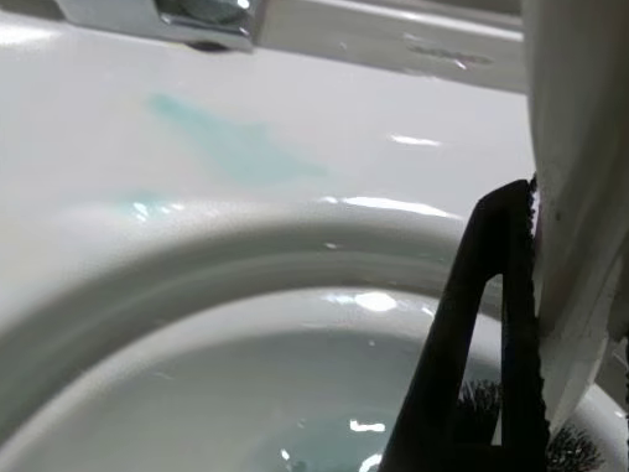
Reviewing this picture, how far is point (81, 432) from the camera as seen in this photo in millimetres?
299

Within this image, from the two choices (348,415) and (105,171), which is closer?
(105,171)

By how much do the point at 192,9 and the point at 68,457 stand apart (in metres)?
0.162

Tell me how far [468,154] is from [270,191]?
60 mm

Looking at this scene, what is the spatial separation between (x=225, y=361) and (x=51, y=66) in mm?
117

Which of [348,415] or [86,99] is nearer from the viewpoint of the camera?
[86,99]

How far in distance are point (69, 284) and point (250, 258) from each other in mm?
52

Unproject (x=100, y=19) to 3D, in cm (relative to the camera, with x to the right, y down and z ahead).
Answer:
(-6.1, -6.5, 25.9)

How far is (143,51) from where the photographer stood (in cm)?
26.0

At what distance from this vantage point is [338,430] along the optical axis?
35.4 centimetres

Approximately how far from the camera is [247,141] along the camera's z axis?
248 mm

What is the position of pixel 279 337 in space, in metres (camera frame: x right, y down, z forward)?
(-0.012, 0.038, 0.305)

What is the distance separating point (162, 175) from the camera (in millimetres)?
246

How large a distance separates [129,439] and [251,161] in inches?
5.01

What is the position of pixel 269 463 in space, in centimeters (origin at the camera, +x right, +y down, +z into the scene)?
(-1.8, 9.9, 35.8)

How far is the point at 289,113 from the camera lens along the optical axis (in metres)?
0.250

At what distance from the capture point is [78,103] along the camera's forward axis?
0.255 m

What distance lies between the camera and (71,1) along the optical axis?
25.5 cm

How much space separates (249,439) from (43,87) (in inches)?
6.45

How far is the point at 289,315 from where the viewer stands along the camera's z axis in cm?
30.0

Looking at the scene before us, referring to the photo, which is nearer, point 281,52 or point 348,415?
point 281,52
